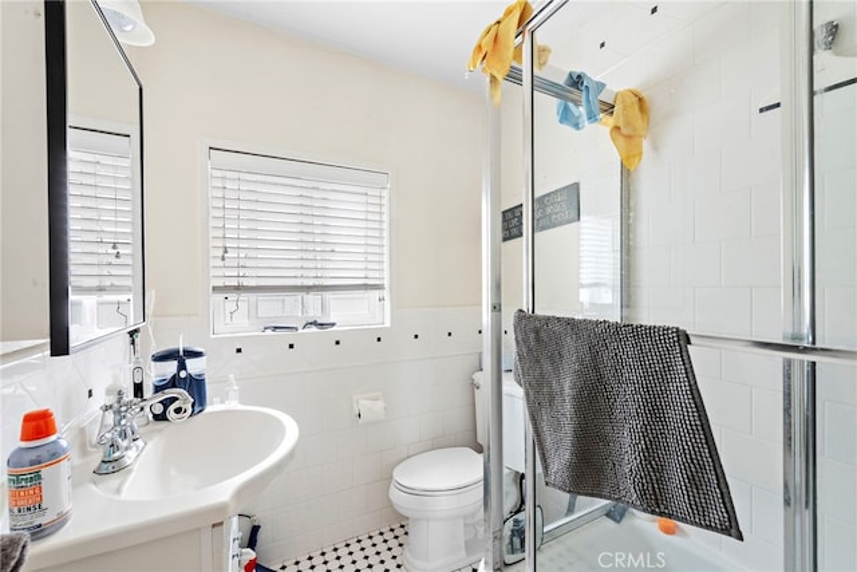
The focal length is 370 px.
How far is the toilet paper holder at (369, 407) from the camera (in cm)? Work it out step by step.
Opposite edges: (352, 407), (386, 407)
Real size ≈ 16.0 cm
Apparent size = 386 − 352 = 34 px
Depth = focal length × real size ÷ apparent size = 370 × 16.0 ÷ 34 = 174.1 cm
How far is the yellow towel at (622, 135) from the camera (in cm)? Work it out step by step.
Opposite edges: (641, 93), (623, 166)
Real size ≈ 26.9 cm
Apparent size = √((641 − 623)² + (166 − 93)²) = 75 px
Depth = focal length × real size ÷ apparent size = 370 × 26.9 ÷ 75 = 132.7 cm
